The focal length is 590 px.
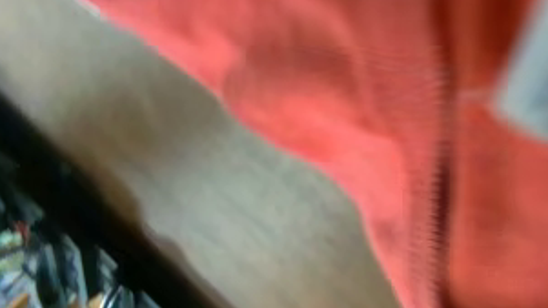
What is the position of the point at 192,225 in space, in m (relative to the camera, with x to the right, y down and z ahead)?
(-0.041, 0.037, 0.325)

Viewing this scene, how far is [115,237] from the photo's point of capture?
0.42 m

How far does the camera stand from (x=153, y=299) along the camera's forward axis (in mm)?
396

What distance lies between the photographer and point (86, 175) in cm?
40.0

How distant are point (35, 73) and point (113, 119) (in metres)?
0.08

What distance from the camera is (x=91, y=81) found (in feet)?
1.08

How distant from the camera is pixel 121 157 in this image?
0.35 meters

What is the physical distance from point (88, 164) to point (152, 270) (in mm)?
77

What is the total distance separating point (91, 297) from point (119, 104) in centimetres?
17.6

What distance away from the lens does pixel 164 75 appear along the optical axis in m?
0.27

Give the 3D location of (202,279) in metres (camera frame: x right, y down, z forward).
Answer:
(-0.038, 0.071, 0.349)

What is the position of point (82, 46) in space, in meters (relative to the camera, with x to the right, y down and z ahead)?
(-0.094, -0.054, 0.319)

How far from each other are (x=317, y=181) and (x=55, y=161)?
0.26 meters

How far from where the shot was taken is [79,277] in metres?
0.42

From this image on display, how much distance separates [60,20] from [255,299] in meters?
0.17

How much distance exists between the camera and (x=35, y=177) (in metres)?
0.42

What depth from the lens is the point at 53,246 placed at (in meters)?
0.42
